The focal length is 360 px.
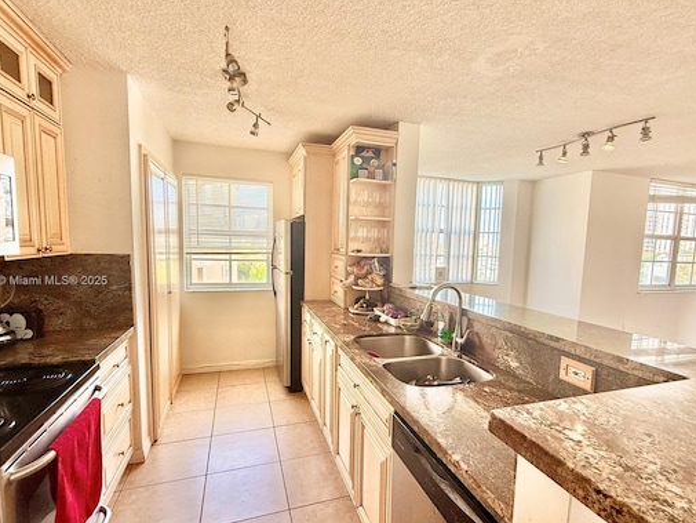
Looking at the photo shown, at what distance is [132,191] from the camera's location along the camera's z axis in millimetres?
2343

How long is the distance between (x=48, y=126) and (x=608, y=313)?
19.1ft

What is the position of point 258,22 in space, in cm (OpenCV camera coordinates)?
(-38, -103, 167)

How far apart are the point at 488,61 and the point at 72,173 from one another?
2402 millimetres

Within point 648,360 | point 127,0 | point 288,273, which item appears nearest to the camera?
point 648,360

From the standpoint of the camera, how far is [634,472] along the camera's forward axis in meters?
0.49

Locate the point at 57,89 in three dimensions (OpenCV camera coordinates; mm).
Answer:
(-1575, -932, 2153)

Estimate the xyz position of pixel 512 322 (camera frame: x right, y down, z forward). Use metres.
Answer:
(0.74, 0.28, 1.57)

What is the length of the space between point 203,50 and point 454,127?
1945mm

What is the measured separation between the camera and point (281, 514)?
76.1 inches

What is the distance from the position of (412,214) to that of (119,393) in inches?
92.0

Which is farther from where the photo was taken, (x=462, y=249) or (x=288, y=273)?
(x=462, y=249)

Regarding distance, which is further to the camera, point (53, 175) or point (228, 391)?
point (228, 391)

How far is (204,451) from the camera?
2.52 meters

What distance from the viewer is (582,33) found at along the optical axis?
5.29 ft

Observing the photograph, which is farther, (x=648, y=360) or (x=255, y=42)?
(x=255, y=42)

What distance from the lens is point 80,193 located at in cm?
225

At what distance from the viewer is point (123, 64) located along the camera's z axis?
215 cm

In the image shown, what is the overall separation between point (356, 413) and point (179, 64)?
2.09 m

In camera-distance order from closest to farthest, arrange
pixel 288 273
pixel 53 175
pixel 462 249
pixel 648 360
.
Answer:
1. pixel 648 360
2. pixel 53 175
3. pixel 288 273
4. pixel 462 249

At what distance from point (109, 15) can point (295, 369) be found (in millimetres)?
2760

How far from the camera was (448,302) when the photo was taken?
2.08 m

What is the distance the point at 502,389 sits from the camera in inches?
54.5
